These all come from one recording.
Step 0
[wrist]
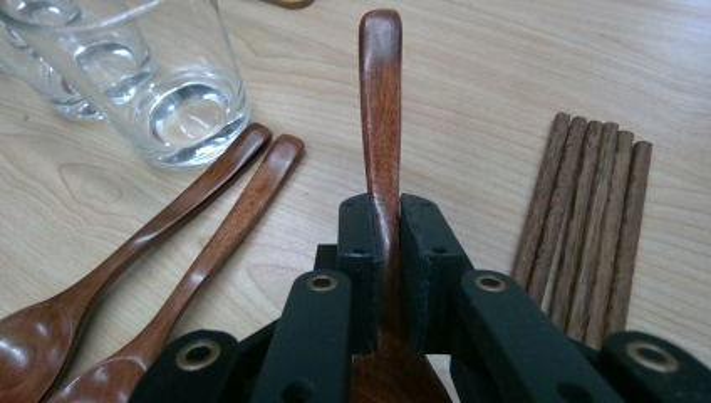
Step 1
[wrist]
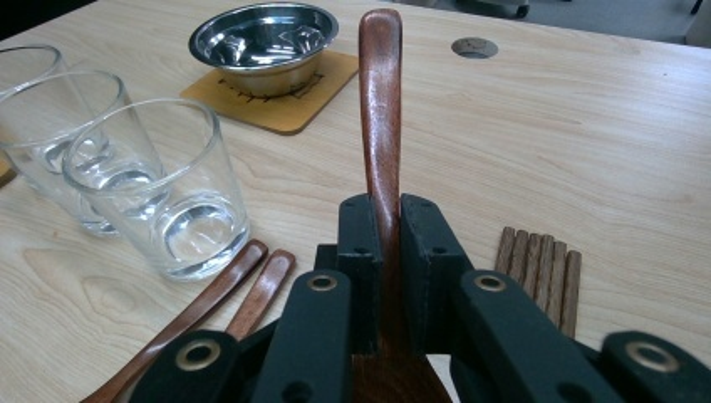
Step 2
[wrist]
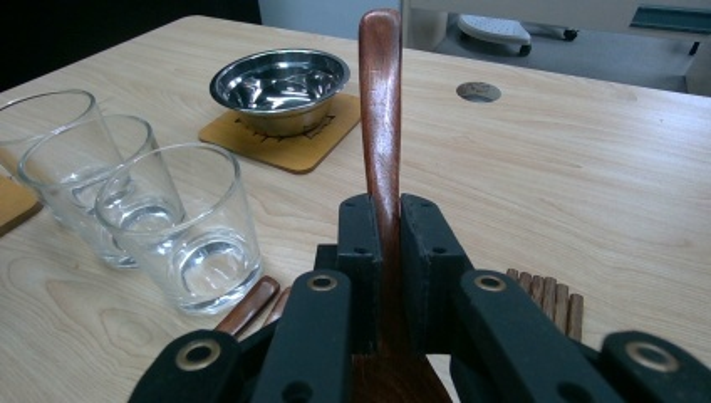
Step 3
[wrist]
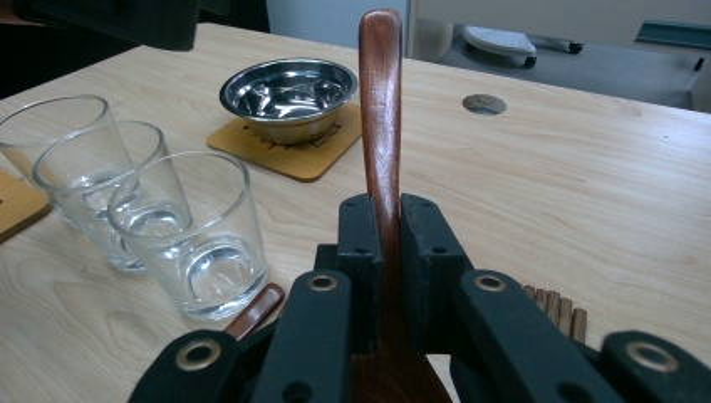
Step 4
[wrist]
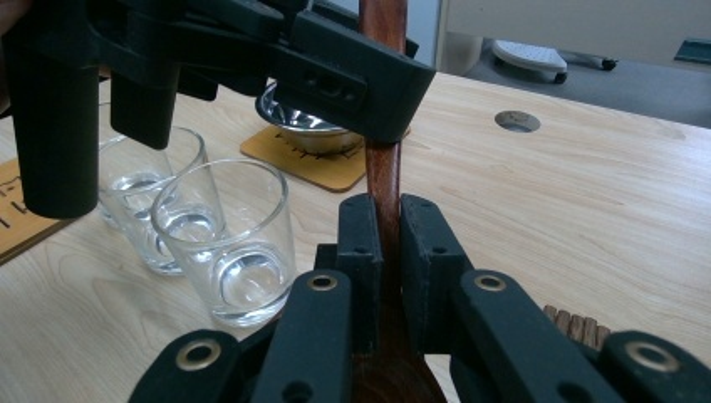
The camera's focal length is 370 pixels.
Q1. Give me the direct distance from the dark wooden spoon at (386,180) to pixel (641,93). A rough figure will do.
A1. Roughly 85 inches.

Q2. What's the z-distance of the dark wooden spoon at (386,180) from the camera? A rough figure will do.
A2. Roughly 4 inches.

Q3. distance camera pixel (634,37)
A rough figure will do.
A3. Roughly 47 inches.

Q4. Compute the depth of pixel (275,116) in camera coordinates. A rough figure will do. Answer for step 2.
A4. Roughly 13 inches.

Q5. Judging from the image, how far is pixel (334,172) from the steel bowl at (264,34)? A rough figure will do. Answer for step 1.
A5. Roughly 7 inches.

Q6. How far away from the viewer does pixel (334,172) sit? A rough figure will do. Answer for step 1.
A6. Roughly 11 inches.

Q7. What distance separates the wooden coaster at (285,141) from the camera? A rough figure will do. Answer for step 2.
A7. Roughly 14 inches.

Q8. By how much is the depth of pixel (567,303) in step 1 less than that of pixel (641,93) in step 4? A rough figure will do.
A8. 59 inches.

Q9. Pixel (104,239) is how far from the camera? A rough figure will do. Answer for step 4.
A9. Roughly 12 inches.

